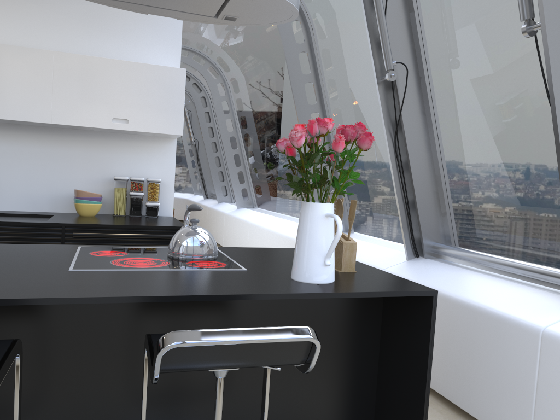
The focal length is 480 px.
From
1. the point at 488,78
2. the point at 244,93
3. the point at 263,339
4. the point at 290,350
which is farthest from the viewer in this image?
the point at 244,93

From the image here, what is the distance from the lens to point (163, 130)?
3.73 metres

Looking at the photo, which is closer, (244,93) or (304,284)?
(304,284)

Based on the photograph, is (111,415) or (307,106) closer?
(111,415)

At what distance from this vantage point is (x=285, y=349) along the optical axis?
47.5 inches

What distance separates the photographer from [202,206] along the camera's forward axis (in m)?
10.1

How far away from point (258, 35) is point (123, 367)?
495 cm

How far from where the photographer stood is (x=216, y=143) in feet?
31.3

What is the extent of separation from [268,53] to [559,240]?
422 cm

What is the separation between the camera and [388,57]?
3.16 metres

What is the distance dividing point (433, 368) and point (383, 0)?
7.65 ft

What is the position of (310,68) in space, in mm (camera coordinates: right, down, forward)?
(303, -1390, 4749)

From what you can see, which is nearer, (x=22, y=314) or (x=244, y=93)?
(x=22, y=314)

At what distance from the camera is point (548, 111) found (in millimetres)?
2454

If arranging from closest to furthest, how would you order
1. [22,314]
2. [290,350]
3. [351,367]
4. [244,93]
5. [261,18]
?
1. [290,350]
2. [22,314]
3. [351,367]
4. [261,18]
5. [244,93]

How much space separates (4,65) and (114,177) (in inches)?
41.8

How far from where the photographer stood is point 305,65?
501 cm

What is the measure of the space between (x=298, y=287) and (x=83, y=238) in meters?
2.04

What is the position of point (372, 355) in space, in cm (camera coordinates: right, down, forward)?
(39, 61, 204)

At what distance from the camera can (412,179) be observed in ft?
11.0

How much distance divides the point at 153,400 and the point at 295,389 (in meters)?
0.55

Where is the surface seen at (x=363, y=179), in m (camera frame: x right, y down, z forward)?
(0.77, -0.28, 4.46)

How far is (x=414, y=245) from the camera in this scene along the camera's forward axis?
3483 millimetres
